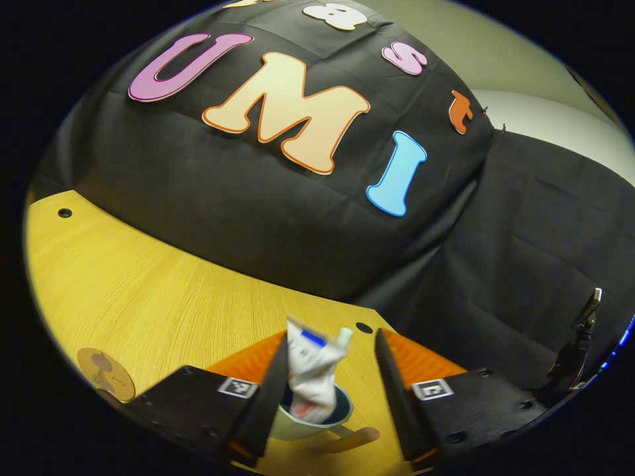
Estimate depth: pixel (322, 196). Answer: 529mm
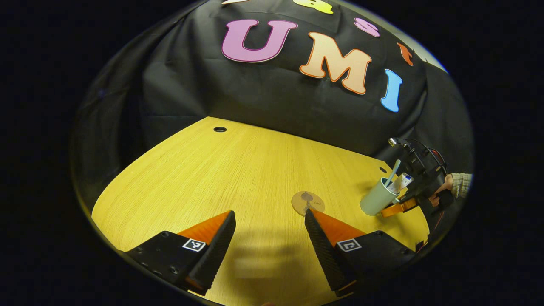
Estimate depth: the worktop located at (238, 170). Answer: 340mm
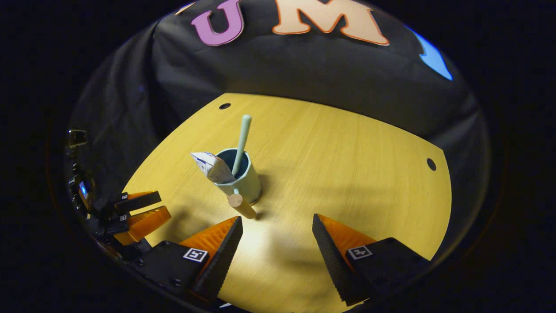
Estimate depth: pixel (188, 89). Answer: 555mm
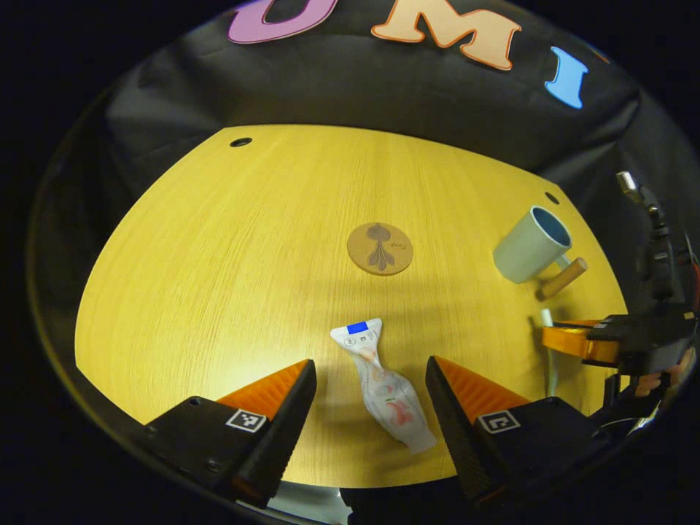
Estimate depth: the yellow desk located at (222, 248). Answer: 275mm
